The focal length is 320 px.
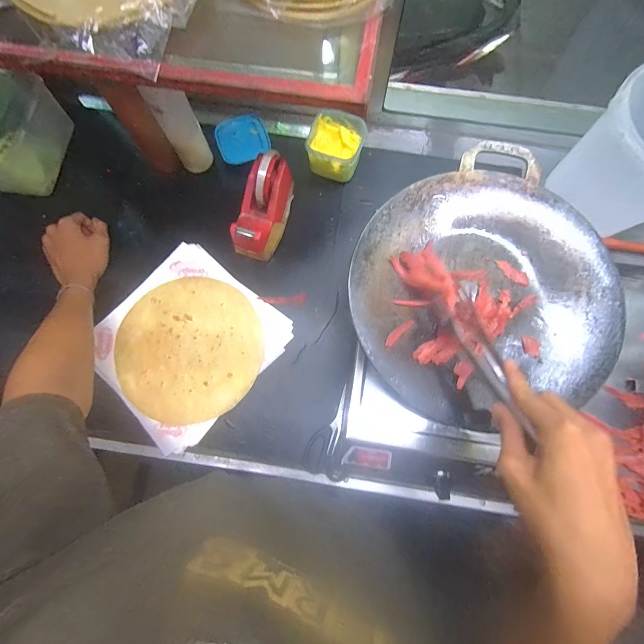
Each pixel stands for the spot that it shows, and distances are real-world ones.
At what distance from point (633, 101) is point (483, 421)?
0.67m

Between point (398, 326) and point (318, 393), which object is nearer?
point (398, 326)

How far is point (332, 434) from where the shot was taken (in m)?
0.52

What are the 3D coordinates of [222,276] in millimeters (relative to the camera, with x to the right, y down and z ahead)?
(-163, -75, 523)

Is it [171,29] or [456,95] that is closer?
[171,29]

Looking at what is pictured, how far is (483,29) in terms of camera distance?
3.580 feet

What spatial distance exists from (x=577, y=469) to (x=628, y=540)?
5.3cm

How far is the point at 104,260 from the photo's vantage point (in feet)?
1.91

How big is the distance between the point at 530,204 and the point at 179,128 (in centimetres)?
57.7

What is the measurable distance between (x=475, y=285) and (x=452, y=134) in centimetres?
41.6

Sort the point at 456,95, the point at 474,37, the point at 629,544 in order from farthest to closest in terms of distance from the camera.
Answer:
the point at 474,37 > the point at 456,95 > the point at 629,544

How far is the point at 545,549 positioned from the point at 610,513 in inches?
2.06

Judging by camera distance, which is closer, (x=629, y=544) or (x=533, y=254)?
(x=629, y=544)

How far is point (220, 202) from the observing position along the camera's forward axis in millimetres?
691

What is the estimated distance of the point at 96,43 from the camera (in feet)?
1.07

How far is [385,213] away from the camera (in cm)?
42.9

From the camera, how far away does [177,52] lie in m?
0.34

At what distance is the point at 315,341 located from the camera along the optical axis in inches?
21.73

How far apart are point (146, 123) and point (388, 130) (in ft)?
1.47

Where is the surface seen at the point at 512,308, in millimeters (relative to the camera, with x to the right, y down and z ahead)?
(247, -17, 411)

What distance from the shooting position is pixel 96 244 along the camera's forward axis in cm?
55.2

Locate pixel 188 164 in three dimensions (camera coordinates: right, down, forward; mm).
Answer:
(-255, -302, 609)

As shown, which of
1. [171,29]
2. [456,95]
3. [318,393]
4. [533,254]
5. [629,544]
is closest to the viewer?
[629,544]
